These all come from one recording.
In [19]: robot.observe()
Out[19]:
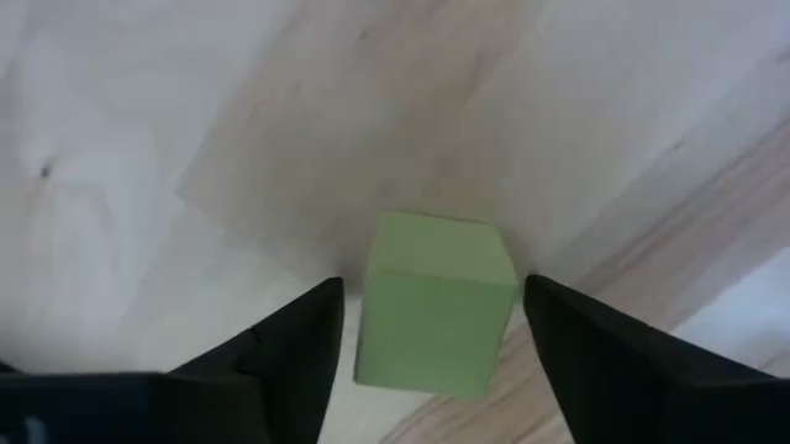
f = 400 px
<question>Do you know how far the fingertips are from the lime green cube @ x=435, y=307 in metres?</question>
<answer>0.023</answer>
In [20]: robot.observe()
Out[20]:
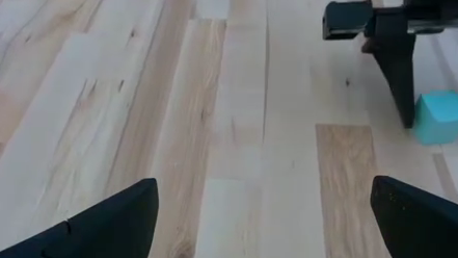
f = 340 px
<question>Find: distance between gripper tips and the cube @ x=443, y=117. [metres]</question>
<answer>0.210</answer>
